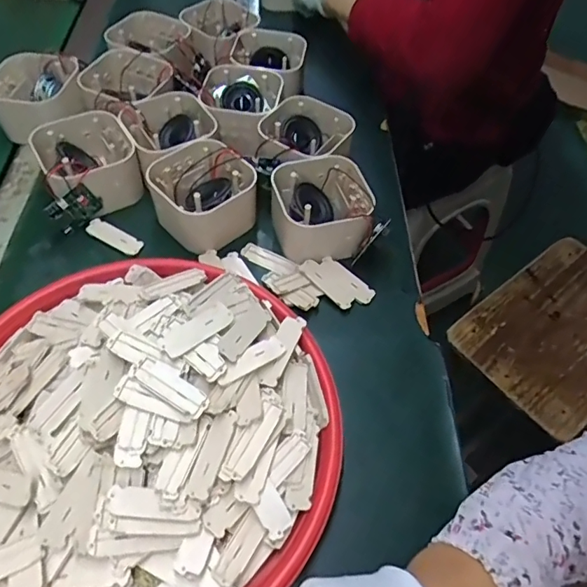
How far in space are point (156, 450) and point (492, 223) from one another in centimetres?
99.2

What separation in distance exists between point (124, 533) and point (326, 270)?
27.3 centimetres

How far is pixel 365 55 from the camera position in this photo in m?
0.67

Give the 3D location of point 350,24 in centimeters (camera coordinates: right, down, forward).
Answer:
(7.5, -35.5, 63.9)

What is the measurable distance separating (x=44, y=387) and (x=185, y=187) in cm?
23.7

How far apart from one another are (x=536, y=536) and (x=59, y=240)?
47.2 centimetres

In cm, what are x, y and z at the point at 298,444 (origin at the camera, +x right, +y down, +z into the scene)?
(0.3, 10.9, 34.8)

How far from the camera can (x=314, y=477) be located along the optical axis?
345mm

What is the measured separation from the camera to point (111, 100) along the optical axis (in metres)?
0.51

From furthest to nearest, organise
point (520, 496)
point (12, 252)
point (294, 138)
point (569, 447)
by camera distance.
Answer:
point (294, 138) > point (12, 252) > point (569, 447) > point (520, 496)

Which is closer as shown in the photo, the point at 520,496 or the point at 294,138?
the point at 520,496

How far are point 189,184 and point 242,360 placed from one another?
0.22 meters

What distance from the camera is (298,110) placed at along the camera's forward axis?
1.767 ft

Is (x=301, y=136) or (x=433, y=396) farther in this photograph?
(x=301, y=136)

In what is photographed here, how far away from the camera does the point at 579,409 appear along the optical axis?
0.66m

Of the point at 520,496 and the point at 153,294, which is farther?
the point at 153,294

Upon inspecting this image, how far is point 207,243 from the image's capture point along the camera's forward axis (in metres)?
0.47

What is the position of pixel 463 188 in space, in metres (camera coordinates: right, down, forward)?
(0.339, -0.209, 0.967)

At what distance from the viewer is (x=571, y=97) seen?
2.39m

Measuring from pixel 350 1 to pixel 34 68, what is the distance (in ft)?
1.32

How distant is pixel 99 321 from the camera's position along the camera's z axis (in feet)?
1.20

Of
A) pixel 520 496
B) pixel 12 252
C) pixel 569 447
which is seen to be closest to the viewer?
pixel 520 496

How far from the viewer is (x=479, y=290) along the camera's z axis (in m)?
1.26
